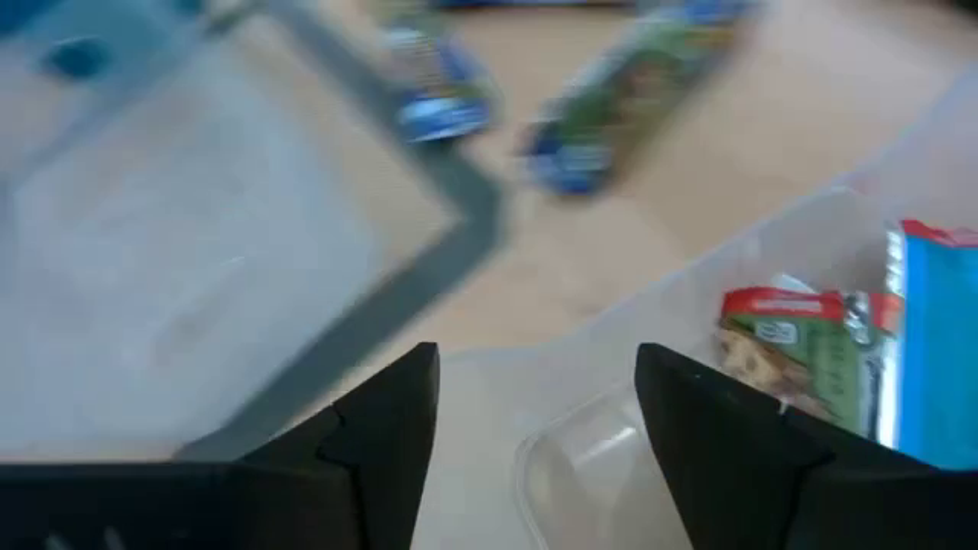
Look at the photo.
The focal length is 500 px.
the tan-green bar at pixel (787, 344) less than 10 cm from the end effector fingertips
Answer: yes
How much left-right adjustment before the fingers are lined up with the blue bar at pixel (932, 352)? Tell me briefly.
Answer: That's 9.2 cm right.
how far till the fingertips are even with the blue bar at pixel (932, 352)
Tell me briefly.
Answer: 0.5 cm or so.
